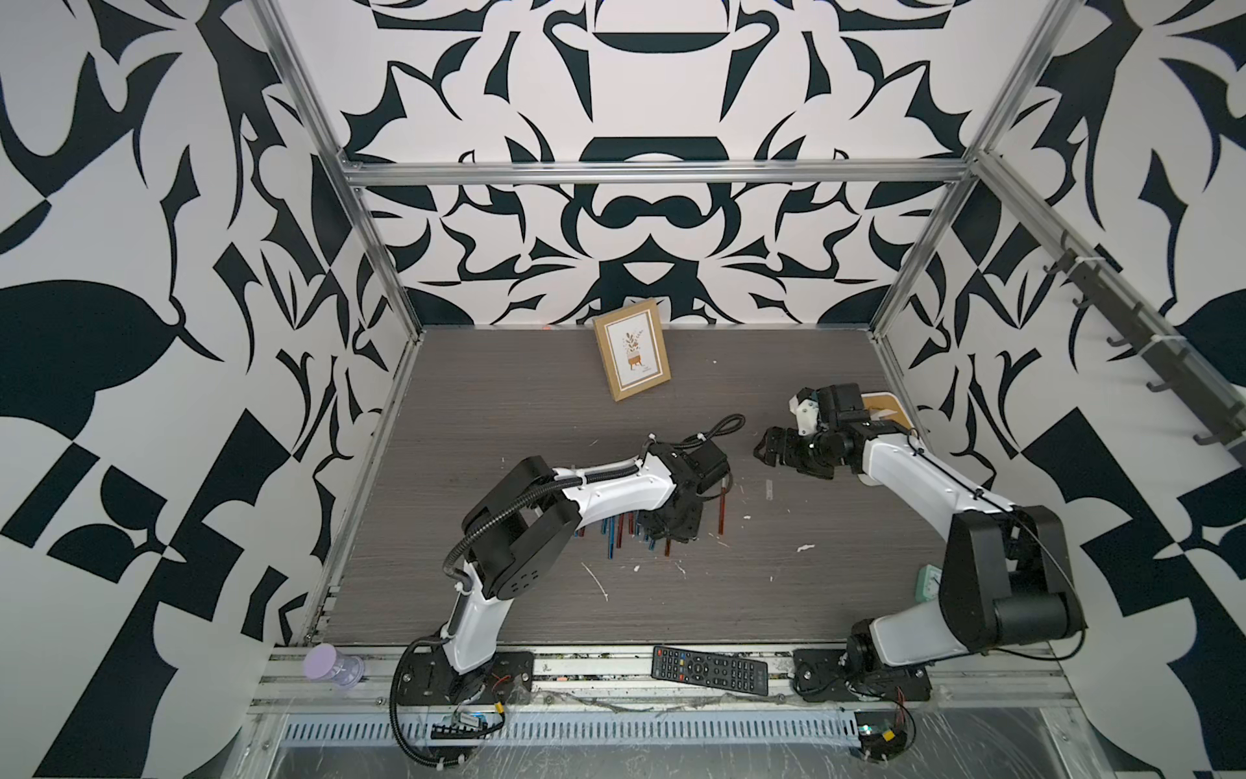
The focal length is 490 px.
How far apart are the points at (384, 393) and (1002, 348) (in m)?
1.27
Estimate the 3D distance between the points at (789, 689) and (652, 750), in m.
0.23
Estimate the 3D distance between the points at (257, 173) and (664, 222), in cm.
71.2
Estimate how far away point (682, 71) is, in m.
0.82
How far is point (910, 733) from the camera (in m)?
0.71
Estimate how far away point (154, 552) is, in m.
0.58
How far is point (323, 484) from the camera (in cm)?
91.5
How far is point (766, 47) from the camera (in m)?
0.79
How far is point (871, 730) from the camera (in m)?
0.73
